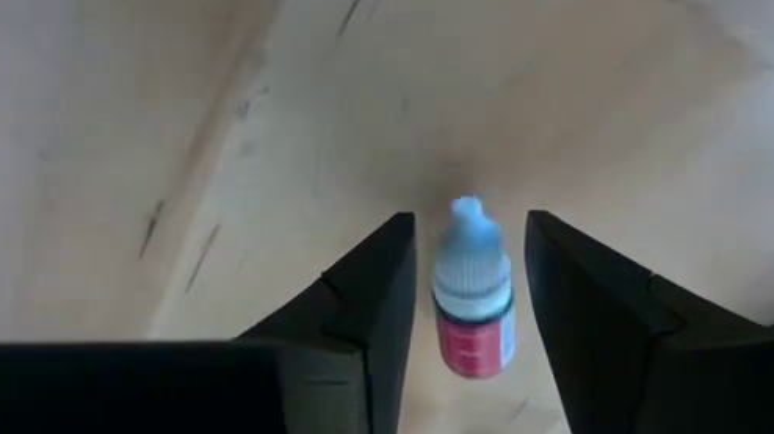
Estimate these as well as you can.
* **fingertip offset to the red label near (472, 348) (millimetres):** left: 1, down: 28, back: 0
